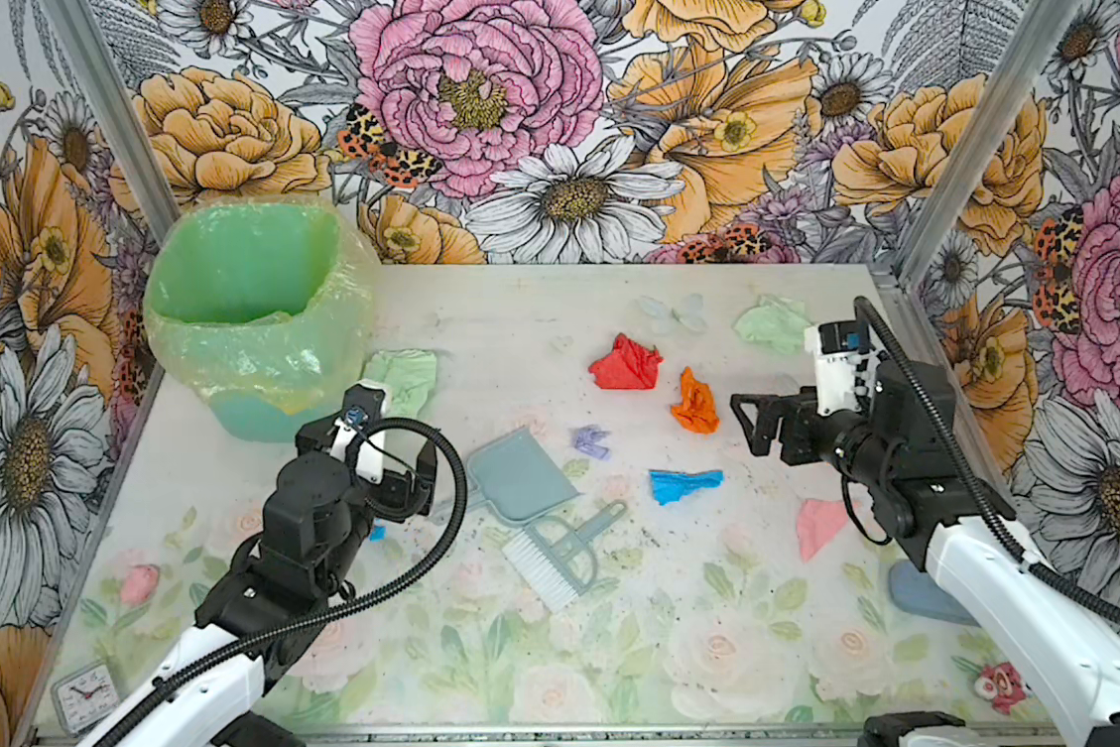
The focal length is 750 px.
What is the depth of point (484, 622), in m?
0.871
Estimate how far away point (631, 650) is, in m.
0.855
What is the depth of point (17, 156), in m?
0.837
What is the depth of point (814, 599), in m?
0.897
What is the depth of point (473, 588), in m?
0.895
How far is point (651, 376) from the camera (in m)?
1.081
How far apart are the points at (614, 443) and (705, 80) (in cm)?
50.7
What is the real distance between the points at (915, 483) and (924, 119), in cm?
67.4
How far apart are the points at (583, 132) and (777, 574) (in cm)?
64.2
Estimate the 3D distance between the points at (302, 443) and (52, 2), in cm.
61.5
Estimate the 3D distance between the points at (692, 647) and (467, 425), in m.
0.401
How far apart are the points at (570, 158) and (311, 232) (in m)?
0.394
